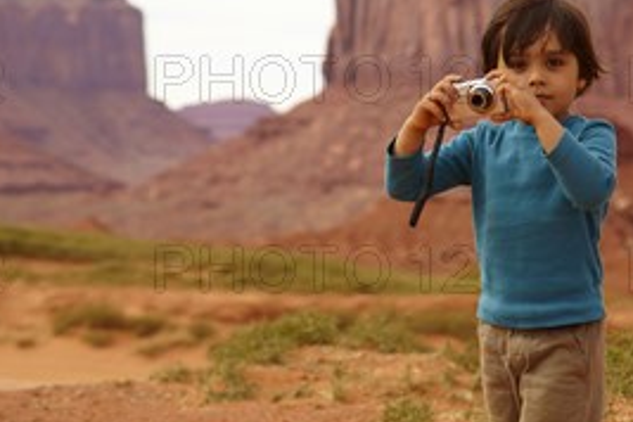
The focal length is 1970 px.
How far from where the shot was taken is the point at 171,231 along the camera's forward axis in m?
78.0

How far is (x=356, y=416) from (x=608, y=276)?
117ft

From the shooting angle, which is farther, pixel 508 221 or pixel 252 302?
pixel 252 302

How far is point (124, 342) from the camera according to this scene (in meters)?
27.1

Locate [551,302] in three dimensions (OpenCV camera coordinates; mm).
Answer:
(683, 266, 5710)

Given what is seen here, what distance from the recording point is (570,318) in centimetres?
569

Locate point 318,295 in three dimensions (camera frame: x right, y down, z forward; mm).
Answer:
(43, 1448, 33932)

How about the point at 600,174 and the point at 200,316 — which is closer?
the point at 600,174

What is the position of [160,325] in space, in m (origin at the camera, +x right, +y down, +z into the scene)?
(-2.20, 1.61, 27.78)

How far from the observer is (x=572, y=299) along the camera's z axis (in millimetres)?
5708

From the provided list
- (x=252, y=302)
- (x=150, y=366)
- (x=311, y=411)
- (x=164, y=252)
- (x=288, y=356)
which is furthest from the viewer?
(x=164, y=252)

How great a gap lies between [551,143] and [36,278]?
2892 cm

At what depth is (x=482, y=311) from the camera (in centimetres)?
588

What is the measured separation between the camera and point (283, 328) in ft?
52.4

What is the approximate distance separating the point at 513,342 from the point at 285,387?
8193mm

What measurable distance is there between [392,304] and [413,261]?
21.1 m

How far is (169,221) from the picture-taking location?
80.1m

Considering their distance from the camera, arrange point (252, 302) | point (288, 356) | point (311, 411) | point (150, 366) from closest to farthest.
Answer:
point (311, 411) < point (288, 356) < point (150, 366) < point (252, 302)

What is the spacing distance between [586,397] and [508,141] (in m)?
0.79

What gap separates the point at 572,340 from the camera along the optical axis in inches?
225

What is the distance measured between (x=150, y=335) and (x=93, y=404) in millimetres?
13786

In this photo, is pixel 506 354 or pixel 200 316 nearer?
pixel 506 354

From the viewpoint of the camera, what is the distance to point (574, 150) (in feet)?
18.0
